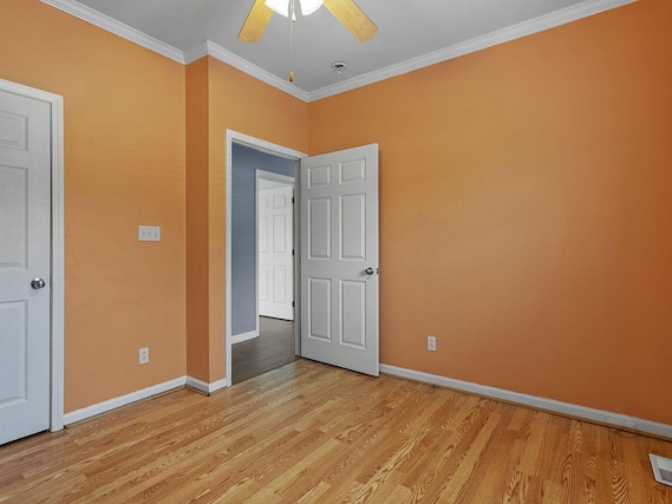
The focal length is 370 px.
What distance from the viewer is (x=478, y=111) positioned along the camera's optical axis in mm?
2837

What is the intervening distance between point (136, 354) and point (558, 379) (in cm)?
300

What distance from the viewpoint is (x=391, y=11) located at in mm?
2473

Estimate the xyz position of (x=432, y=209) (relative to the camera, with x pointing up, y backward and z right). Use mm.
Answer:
(348, -3047, 793)

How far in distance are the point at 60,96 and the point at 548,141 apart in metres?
3.21

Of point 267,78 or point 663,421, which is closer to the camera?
point 663,421

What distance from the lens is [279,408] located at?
103 inches

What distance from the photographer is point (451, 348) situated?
2.98 m

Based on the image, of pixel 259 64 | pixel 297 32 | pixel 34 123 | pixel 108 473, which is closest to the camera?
pixel 108 473

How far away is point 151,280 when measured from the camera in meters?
2.83

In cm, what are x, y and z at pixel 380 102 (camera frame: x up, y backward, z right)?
(135, -334, 40)

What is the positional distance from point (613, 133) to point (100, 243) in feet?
11.3

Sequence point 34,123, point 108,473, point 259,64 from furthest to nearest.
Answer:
point 259,64
point 34,123
point 108,473

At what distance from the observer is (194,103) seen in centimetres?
299

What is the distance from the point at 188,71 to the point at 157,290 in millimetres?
1799

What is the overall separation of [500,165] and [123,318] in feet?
9.69

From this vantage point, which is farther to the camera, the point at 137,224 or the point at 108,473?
the point at 137,224

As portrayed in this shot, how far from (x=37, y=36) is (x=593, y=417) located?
166 inches

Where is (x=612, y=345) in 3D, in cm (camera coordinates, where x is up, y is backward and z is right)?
(-59, -237, 176)

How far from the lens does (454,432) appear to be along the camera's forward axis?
231 centimetres

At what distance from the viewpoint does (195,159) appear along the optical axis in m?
2.98

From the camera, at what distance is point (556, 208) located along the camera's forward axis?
2.54 meters

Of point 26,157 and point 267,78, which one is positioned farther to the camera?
point 267,78
